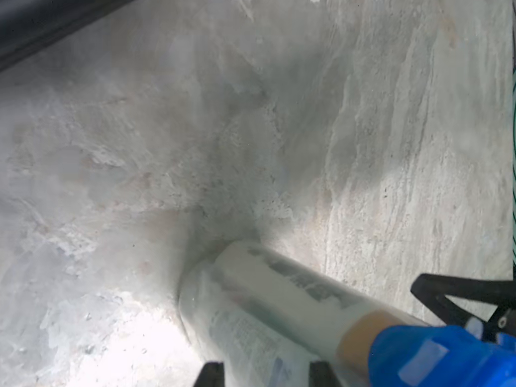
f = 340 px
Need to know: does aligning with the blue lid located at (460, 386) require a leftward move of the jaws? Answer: no
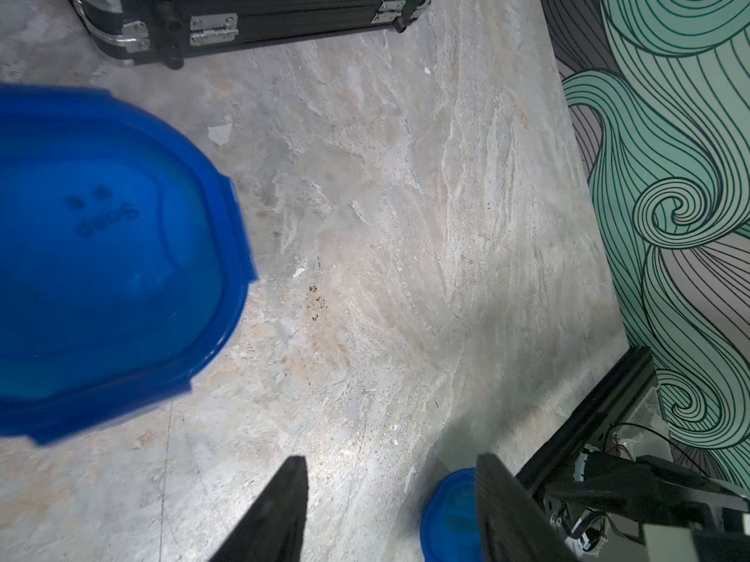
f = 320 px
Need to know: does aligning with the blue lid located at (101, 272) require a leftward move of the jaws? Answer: yes
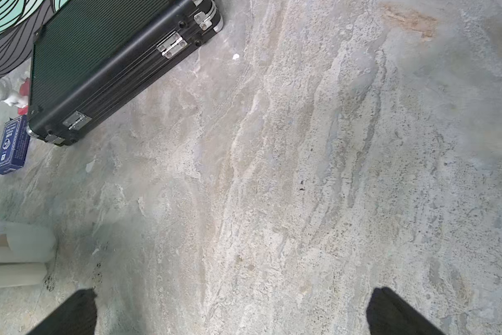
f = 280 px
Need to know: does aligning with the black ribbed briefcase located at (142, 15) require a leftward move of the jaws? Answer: yes
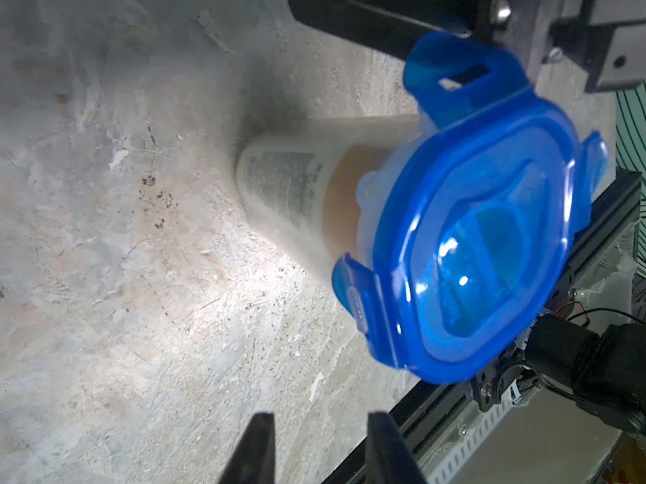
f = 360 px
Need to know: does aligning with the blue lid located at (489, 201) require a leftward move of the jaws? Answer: no
